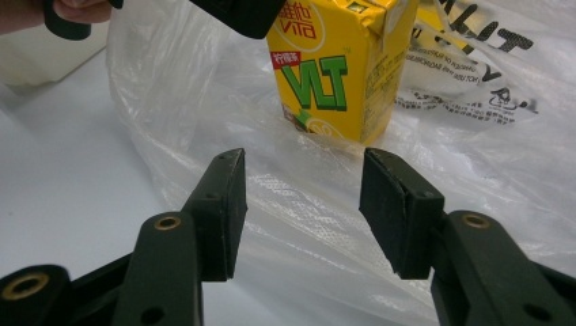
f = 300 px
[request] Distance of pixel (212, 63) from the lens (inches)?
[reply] About 10.4 in from the camera.
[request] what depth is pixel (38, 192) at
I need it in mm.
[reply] The camera is 224 mm from pixel (38, 192).
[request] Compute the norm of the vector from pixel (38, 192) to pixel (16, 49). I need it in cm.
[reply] About 12.8 cm.
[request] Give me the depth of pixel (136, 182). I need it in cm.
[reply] It's roughly 21.5 cm from the lens.
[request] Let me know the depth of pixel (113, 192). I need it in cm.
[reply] Around 21.4 cm.
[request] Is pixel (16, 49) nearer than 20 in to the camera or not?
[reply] Yes.
